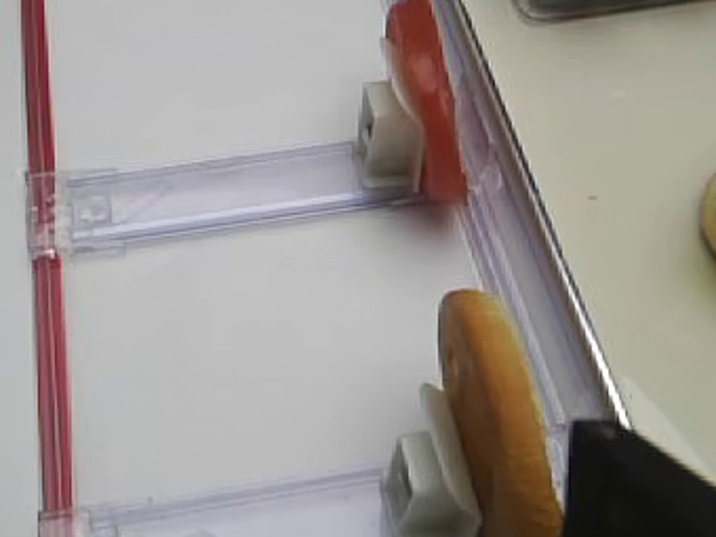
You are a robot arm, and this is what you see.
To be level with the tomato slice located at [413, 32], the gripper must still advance 11 inches.
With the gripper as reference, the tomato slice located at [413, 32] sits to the right.
